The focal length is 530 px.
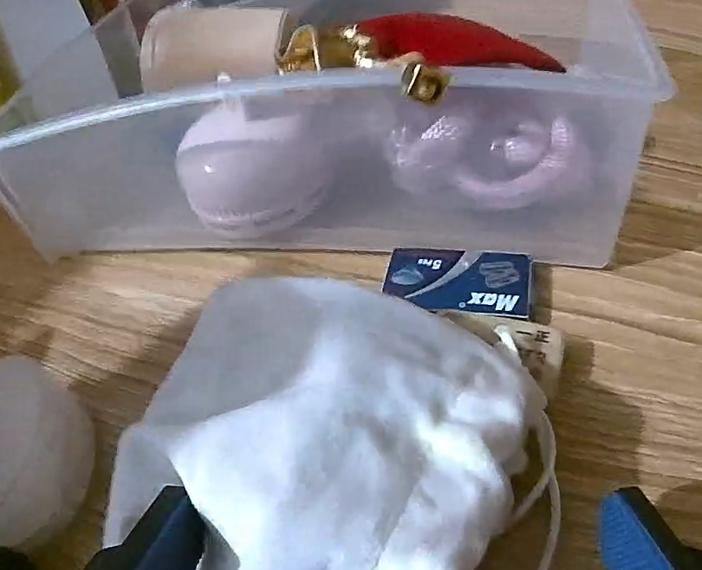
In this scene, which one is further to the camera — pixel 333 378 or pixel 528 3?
pixel 528 3

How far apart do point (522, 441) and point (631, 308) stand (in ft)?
0.239

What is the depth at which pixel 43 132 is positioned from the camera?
6.54 inches

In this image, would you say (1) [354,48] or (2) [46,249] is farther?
(2) [46,249]

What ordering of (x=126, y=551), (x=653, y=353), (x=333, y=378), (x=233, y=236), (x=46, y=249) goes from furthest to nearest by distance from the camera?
(x=46, y=249)
(x=233, y=236)
(x=653, y=353)
(x=333, y=378)
(x=126, y=551)

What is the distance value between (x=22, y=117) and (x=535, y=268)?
0.746 ft

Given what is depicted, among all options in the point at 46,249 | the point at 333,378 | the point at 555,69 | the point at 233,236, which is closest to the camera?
the point at 333,378

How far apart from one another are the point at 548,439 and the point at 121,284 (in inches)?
6.96

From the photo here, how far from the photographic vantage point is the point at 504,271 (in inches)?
6.51

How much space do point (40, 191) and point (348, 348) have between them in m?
0.162

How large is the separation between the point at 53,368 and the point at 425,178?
0.526 feet

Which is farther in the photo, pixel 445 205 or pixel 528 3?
pixel 528 3

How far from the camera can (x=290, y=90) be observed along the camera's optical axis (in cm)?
13.9

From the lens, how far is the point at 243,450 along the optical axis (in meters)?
0.104

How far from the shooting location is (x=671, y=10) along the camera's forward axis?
268 millimetres

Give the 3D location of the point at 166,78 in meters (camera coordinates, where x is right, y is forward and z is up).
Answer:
(-0.089, 0.234, 0.101)

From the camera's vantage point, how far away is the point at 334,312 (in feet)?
0.436

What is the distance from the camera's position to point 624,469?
12.2cm

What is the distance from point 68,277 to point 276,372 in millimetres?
158

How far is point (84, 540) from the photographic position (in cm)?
14.0

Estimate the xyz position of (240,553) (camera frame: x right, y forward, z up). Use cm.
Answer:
(-2.2, 9.2, -5.1)

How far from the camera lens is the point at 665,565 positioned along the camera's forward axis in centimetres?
6.9

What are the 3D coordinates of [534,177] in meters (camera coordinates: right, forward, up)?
(0.052, 0.145, 0.032)
